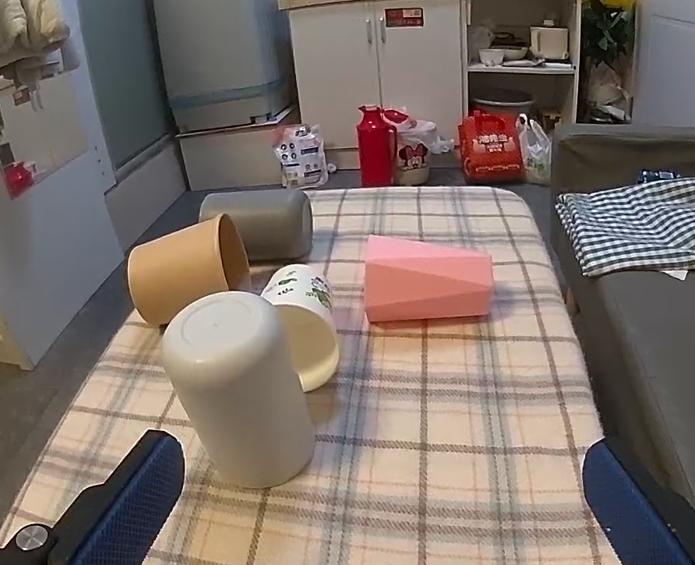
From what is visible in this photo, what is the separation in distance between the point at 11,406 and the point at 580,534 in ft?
4.564

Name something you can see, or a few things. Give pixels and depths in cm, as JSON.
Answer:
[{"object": "printed cup", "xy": [305, 333], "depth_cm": 32.1}, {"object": "white cup", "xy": [242, 391], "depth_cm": 23.1}, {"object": "white cabinet", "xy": [379, 64], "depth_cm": 184.4}]

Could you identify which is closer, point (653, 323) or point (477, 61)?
point (653, 323)

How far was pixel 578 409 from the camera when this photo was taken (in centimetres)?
28.8

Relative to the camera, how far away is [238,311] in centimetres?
25.2

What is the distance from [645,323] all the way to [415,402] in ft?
1.681

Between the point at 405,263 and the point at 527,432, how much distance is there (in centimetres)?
15.2

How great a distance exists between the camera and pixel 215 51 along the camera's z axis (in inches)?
70.99

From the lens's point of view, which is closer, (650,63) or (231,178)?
(650,63)

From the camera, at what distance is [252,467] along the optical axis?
261 mm

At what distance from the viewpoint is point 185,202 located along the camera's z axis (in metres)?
2.081

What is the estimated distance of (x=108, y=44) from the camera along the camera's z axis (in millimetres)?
1535

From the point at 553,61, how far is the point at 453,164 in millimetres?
660

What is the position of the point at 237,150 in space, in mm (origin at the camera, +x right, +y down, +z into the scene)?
(-497, -590, 2054)

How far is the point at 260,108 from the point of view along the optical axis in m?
1.934

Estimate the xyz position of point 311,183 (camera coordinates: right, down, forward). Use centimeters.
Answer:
(-15.6, -41.8, 200.7)

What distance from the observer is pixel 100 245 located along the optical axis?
1.554 m

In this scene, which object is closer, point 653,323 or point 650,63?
point 653,323
